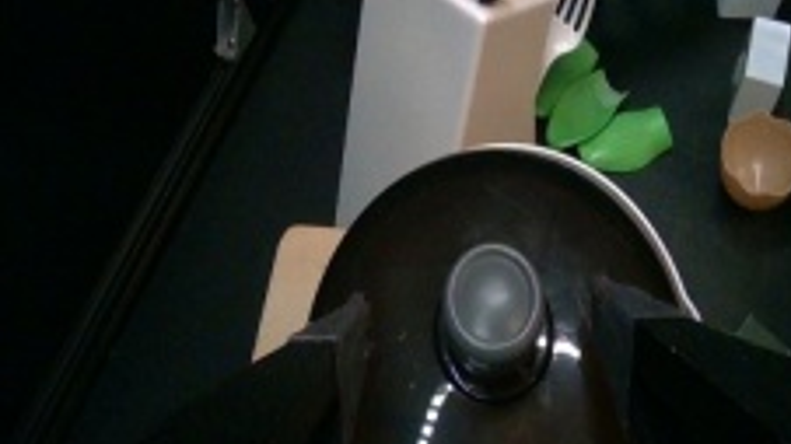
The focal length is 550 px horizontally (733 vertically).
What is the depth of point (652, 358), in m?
0.10
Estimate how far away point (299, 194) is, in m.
0.37
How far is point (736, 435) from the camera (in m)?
0.07
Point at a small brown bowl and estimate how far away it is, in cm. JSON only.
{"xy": [764, 155], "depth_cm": 32.0}
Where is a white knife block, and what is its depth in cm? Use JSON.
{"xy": [439, 71], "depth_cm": 25.2}
